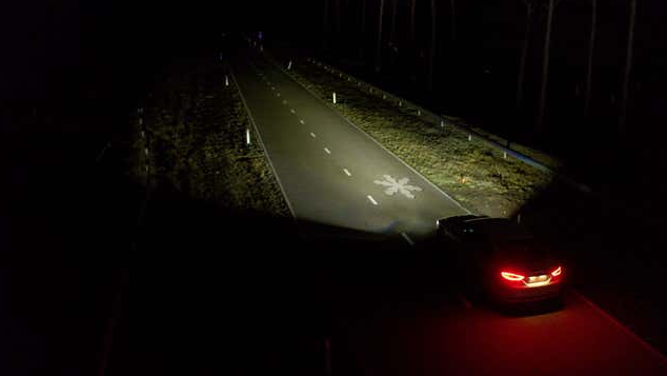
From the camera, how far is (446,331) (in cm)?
1202

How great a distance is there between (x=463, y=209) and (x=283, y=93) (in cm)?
2334

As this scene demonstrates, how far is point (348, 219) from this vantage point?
18.4 m

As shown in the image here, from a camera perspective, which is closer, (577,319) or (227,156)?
(577,319)

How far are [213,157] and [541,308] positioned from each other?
17259 millimetres

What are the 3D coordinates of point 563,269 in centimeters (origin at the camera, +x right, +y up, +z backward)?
(470, -166, -1209)

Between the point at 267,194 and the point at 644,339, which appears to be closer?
the point at 644,339

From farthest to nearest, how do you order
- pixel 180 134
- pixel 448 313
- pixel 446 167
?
pixel 180 134
pixel 446 167
pixel 448 313

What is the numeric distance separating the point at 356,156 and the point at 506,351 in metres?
15.0

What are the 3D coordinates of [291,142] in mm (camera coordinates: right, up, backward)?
(-1945, 2118, -27677)

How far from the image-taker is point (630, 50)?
90.4 feet

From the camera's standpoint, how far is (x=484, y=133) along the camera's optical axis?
2937 centimetres

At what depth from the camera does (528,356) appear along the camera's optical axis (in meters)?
11.1

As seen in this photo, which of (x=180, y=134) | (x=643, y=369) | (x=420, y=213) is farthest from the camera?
(x=180, y=134)

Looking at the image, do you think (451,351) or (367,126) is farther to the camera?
(367,126)

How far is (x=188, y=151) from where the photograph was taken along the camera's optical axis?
2704cm

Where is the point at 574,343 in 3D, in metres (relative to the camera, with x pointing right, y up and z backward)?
(4.71, -3.03, -11.53)

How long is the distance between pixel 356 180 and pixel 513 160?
23.4 ft

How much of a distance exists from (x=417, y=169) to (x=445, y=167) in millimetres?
1158

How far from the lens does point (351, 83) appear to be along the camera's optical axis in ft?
143

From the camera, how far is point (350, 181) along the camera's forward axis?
22109mm

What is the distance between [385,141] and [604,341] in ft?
56.3

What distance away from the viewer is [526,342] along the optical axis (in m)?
11.5
